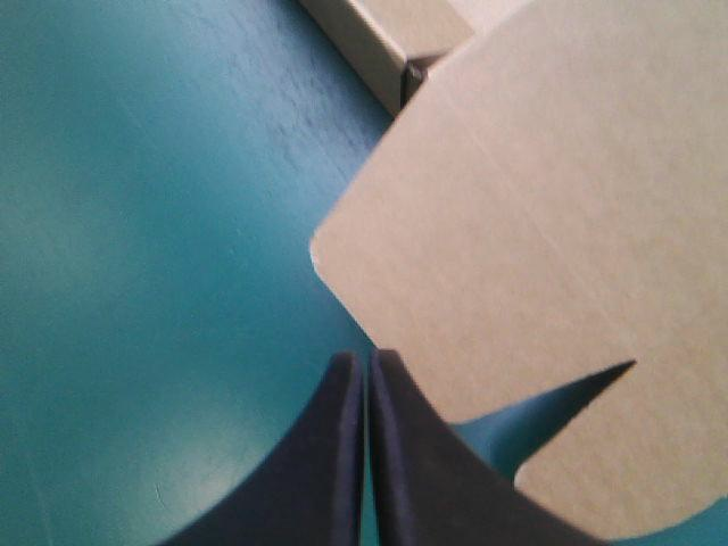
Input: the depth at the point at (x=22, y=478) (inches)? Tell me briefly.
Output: It's about 13.7 inches away.
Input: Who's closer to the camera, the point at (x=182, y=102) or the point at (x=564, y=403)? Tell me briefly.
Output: Pretty sure it's the point at (x=564, y=403).
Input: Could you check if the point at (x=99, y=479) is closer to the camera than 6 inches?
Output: Nope.
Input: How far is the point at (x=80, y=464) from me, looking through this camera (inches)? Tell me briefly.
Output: 13.6 inches from the camera.
